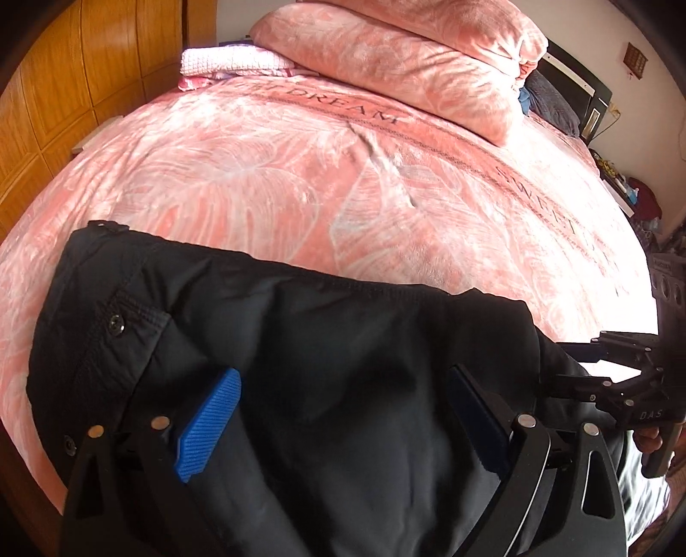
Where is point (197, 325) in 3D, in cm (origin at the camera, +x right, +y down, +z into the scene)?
(-6.8, 1.6, 10.8)

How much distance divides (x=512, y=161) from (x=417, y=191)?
0.326 m

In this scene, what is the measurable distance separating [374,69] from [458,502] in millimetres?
598

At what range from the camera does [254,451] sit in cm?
9.3

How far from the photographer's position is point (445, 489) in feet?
0.310

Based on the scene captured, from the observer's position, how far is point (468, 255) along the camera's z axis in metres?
0.218

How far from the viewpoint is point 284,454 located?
92 mm

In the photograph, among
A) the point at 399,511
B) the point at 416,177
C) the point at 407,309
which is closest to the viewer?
the point at 399,511

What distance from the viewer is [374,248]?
20.4 centimetres

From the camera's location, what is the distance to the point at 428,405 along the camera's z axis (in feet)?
0.363

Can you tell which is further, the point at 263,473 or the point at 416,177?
the point at 416,177

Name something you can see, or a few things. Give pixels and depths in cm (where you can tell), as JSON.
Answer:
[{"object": "folded white cloth", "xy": [231, 61]}, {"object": "pink blanket", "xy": [299, 170], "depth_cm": 24.4}, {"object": "pants", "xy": [299, 342], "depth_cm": 11.5}, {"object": "pink pillow", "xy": [411, 56]}, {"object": "snap button", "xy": [115, 323]}]

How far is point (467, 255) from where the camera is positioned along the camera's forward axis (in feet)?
0.718

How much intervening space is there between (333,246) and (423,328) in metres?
0.098

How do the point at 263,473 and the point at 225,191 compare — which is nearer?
the point at 263,473

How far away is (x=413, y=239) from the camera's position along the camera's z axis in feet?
0.710

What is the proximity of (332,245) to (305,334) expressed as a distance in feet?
0.325

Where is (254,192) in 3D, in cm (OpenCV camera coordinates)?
(-7.9, -8.9, 21.6)
